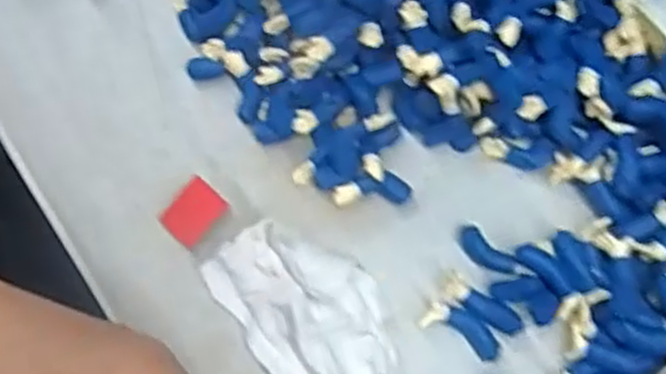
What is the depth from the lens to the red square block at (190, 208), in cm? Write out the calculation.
Edges: (214, 189), (171, 236)
True size parallel to the image plane ≈ 2.4 cm
Size in the image = √((214 − 171)² + (236 − 189)²) = 64 px
Focal length ≈ 790 px
Distance = focal length × true size ÷ size in the image = 790 × 2.4 ÷ 64 = 29.6 cm
